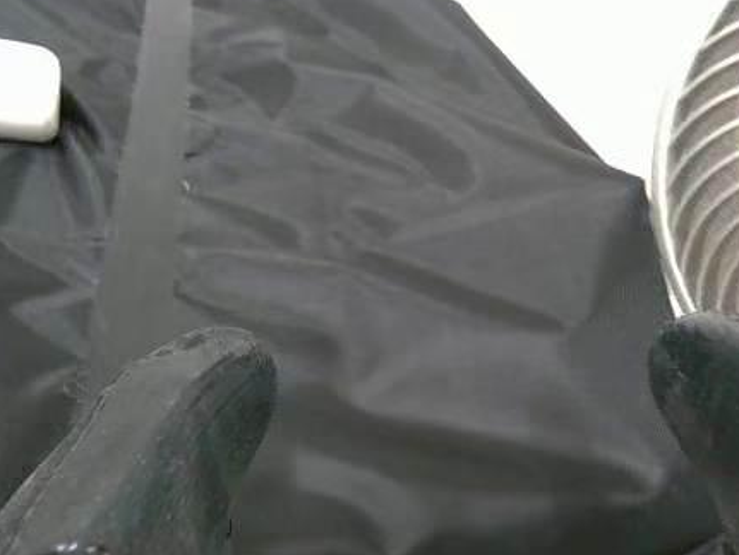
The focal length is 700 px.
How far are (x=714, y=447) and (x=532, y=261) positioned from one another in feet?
0.358

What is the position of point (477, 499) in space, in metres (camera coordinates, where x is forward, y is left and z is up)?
(0.144, -0.023, -0.046)

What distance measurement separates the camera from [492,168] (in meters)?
0.221

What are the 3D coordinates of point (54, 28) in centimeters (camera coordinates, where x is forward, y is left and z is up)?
(22.2, 9.9, 7.8)

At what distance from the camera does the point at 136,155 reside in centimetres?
19.0

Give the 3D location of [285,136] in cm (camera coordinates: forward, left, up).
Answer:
(21.1, 2.5, 4.3)

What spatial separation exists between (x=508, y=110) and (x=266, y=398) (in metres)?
0.183

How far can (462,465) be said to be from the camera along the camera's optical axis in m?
0.147

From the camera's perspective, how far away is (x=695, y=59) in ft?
0.791

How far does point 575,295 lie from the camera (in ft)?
0.606

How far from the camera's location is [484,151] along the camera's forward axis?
8.95 inches

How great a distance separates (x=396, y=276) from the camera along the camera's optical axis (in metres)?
0.178

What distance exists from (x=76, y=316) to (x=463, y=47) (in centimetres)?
19.1

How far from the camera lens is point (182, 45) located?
237 millimetres

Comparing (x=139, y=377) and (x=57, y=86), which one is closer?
(x=139, y=377)

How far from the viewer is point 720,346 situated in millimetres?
86

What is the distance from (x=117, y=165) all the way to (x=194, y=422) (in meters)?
0.129

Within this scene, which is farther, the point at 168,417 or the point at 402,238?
the point at 402,238

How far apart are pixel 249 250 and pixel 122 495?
115 mm

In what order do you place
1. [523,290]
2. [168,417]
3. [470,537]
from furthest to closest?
[523,290] → [470,537] → [168,417]

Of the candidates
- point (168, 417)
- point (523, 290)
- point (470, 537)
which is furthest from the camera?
point (523, 290)

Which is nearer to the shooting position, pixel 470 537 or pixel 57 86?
pixel 470 537

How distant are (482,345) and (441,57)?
0.148 meters
